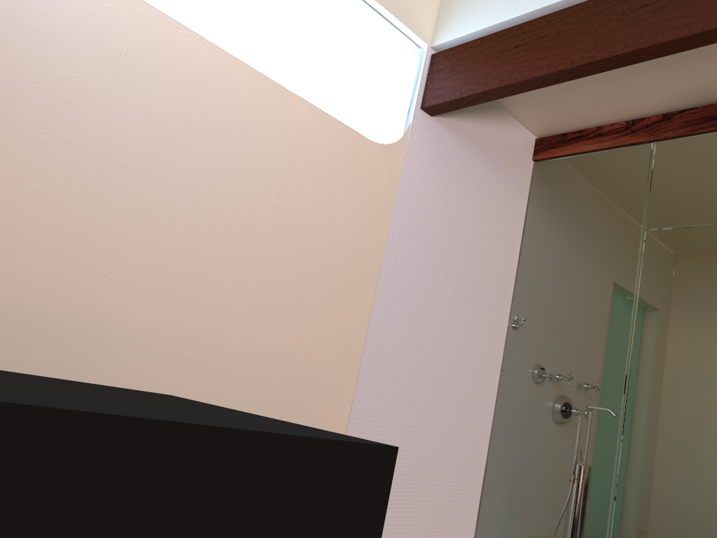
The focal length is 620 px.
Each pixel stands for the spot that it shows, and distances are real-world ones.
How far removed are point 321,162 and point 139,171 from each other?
2.51ft

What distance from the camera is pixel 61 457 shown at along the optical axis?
683 millimetres

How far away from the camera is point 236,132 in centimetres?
218

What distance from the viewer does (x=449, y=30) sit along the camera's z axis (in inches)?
115

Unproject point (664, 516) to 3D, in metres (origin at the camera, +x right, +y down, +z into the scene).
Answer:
(1.30, 0.95, 2.64)

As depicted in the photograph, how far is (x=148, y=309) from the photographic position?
1931mm

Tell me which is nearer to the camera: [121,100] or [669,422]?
[121,100]

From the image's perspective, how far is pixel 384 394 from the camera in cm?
270

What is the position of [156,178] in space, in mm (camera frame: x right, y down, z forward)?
(-637, -364, 1957)

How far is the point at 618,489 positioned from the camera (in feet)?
9.14

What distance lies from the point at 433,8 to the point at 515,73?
0.71 m

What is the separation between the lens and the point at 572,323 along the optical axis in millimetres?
3147

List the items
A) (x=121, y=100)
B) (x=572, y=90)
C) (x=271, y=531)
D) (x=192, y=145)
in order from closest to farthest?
1. (x=271, y=531)
2. (x=121, y=100)
3. (x=192, y=145)
4. (x=572, y=90)

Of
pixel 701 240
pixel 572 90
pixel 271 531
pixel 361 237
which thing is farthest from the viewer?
pixel 572 90

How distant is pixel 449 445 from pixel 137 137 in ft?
6.60

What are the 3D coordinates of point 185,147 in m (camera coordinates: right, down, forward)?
(-0.57, -0.48, 2.03)

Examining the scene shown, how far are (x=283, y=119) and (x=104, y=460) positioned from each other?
182 centimetres

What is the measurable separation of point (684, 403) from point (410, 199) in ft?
4.88

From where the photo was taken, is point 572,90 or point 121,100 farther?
point 572,90

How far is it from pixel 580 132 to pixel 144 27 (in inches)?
95.4

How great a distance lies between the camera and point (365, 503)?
3.37ft

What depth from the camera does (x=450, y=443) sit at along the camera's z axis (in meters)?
3.05

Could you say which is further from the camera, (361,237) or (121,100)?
(361,237)
